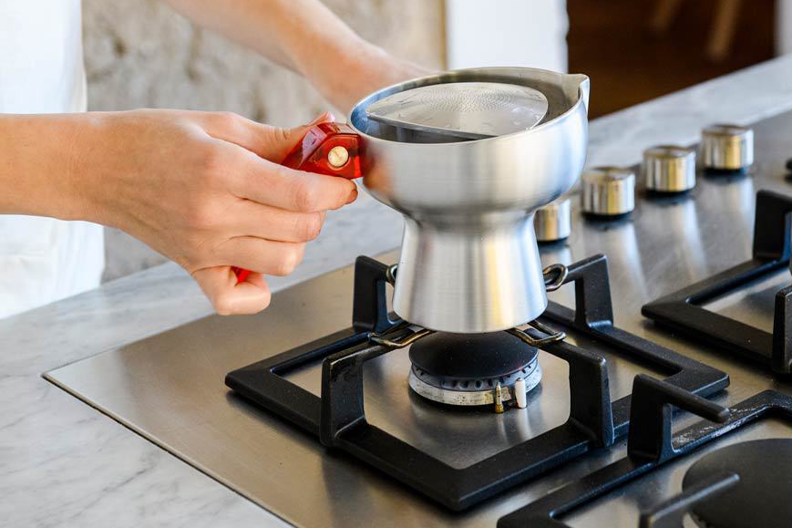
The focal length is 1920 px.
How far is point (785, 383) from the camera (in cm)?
105.3
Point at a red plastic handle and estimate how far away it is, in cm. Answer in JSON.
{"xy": [323, 158], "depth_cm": 98.4}
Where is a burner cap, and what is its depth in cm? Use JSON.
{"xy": [470, 367], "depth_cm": 103.8}
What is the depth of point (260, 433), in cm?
103.2
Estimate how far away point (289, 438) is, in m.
1.03
